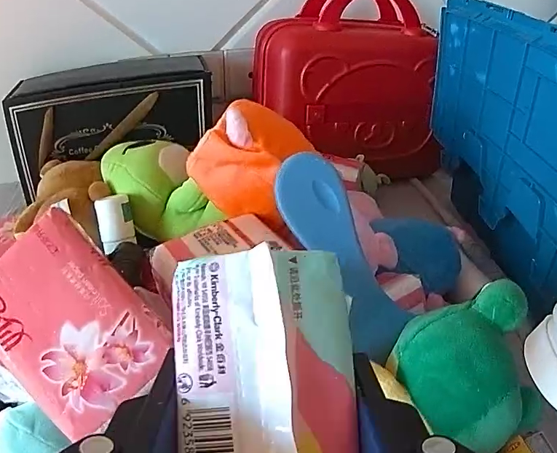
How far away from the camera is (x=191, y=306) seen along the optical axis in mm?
103

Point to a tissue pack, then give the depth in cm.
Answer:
(265, 398), 8.7 cm

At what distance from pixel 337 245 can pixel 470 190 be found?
10.80 inches

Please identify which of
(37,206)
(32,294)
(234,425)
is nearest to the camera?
(234,425)

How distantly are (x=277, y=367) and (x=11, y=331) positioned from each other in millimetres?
193

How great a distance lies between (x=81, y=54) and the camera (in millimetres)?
585

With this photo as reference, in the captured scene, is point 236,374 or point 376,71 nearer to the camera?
point 236,374

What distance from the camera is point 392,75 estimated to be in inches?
21.98

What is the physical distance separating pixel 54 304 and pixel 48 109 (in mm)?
375

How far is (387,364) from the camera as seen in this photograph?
11.15 inches

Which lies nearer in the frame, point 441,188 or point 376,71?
point 376,71

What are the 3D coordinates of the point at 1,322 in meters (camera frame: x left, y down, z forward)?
(0.154, 0.052, 0.211)

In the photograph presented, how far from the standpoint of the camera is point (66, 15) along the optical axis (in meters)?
0.55

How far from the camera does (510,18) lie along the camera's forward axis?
381 millimetres

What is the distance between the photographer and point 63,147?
20.83 inches

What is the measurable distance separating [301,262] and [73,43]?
2.061ft

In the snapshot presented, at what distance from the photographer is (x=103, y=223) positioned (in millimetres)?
394

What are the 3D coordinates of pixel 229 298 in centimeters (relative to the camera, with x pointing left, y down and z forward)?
(1.1, 1.6, 9.9)
